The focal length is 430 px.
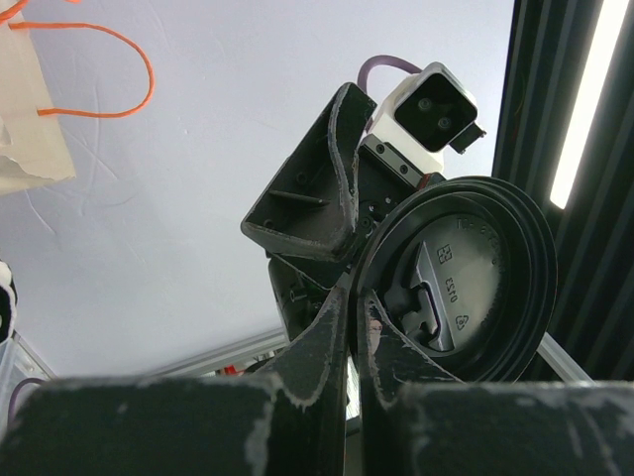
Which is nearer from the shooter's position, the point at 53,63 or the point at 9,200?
the point at 53,63

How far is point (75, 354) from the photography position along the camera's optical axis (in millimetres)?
829

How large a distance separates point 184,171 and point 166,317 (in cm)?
31.4

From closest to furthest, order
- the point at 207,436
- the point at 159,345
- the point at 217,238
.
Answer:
1. the point at 207,436
2. the point at 217,238
3. the point at 159,345

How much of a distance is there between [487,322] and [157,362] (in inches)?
34.16

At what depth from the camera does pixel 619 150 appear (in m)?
1.826

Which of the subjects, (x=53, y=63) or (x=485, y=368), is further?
(x=53, y=63)

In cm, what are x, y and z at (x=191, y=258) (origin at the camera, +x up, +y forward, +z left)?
(-3.6, 78.5, 22.0)

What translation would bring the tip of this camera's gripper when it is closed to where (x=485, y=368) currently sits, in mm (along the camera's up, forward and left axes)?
(-34, 19, -56)

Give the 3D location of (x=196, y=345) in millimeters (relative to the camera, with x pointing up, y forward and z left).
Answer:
(-224, 916, 248)

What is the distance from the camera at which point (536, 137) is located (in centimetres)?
220.2

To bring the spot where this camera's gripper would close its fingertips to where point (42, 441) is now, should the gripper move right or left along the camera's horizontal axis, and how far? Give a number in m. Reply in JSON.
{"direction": "left", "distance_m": 0.032}

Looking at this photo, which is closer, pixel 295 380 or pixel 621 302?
pixel 295 380

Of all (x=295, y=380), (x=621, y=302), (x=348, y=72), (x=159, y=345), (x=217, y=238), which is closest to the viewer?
(x=295, y=380)

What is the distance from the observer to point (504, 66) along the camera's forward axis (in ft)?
2.467

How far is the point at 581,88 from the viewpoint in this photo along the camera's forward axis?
1921 millimetres

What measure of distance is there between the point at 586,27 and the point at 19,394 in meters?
2.371

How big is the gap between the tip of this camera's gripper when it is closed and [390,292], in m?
0.014

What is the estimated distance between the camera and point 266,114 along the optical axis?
67.2cm

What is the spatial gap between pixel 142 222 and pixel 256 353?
0.388 metres

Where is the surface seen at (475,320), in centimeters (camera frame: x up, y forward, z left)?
(-3.3, 16.4, -6.3)

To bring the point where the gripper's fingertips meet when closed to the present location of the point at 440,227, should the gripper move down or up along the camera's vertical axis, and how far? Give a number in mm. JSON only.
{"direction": "up", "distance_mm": 23}

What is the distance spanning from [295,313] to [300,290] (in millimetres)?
20

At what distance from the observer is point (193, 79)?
24.14 inches

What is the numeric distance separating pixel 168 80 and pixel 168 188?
0.547ft

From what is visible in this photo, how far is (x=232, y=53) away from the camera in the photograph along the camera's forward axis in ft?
1.992

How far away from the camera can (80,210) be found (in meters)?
0.673
